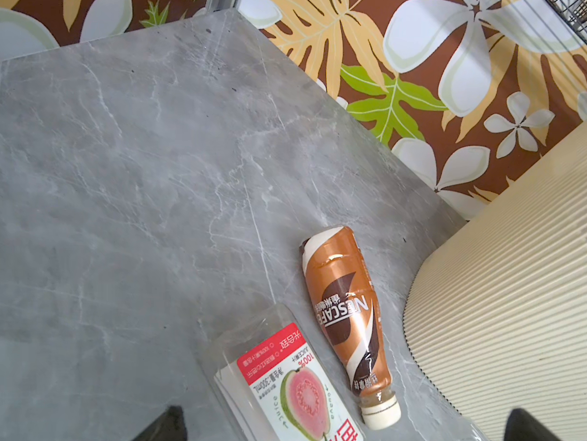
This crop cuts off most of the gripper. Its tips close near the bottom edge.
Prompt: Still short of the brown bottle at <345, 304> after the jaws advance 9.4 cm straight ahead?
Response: yes

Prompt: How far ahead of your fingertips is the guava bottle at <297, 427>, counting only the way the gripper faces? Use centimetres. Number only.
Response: 7.1

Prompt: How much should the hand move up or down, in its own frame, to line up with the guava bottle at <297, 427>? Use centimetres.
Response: down by 9.9

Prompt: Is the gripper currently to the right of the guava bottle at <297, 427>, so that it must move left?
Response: yes

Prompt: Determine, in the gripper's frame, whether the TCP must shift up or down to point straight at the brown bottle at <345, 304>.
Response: down

